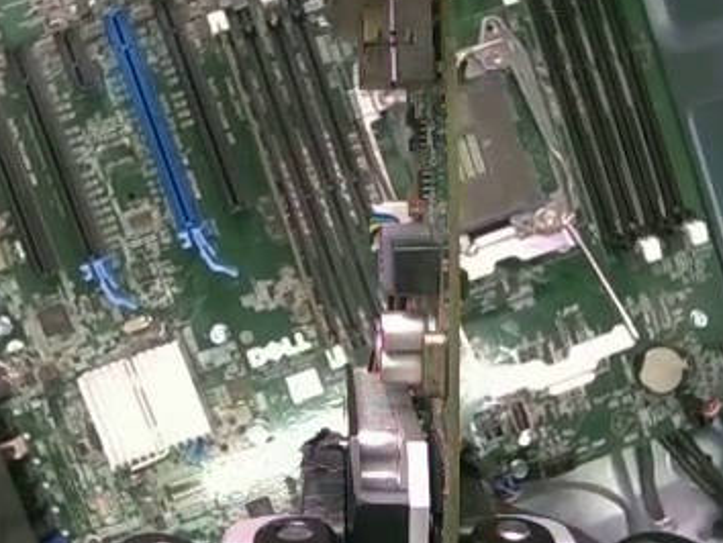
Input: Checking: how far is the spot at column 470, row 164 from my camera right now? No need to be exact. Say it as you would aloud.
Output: thirty-three centimetres
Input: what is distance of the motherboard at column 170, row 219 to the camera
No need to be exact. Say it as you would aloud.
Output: thirty-three centimetres
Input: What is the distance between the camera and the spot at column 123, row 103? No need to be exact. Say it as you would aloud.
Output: thirty-two centimetres
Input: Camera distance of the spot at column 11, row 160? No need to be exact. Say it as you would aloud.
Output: thirty-two centimetres
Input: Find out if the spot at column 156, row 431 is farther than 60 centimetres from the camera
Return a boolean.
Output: false
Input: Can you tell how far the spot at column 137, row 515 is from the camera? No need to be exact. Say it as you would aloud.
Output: thirty-four centimetres
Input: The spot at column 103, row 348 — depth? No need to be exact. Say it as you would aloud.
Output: thirty-three centimetres
